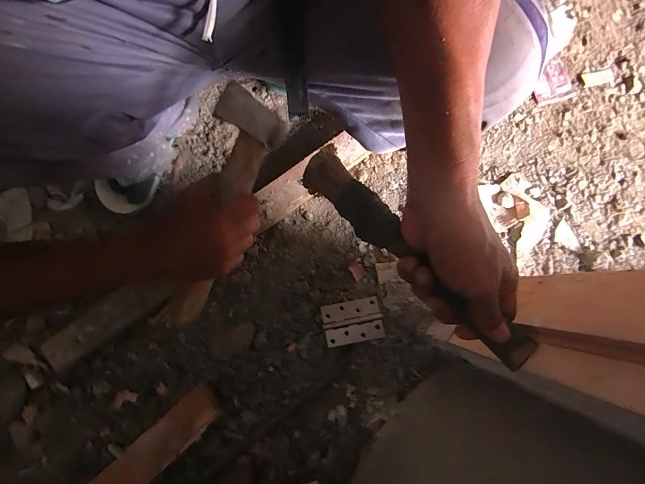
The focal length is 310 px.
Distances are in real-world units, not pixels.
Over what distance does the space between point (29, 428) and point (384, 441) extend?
1.857 feet

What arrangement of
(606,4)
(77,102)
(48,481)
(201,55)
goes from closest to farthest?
(77,102) < (201,55) < (48,481) < (606,4)

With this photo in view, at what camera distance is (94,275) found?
522 millimetres

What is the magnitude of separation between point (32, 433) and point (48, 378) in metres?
0.09

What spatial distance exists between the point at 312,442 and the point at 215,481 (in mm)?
160

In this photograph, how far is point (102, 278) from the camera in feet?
1.71

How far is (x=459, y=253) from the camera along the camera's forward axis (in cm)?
22.9

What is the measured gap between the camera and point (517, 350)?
0.26 metres

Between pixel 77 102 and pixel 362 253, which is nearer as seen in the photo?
pixel 77 102

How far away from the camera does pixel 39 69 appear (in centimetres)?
24.7

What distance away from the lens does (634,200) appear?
62.8cm

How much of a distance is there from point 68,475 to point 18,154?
0.51 m

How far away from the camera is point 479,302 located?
0.24 meters

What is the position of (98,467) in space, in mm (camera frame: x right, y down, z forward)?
(-355, 357, 492)

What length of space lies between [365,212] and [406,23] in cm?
15.2

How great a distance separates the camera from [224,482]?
49.0 centimetres

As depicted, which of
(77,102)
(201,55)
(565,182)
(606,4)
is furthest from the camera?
(606,4)

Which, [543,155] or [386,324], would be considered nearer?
[386,324]

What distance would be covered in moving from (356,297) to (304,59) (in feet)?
1.22

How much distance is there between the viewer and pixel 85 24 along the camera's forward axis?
0.869 ft

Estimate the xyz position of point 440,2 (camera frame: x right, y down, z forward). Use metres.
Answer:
(0.081, -0.165, 0.214)

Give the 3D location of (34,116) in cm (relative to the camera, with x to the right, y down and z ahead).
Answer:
(-23.5, -10.2, 25.4)

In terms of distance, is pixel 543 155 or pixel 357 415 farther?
pixel 543 155
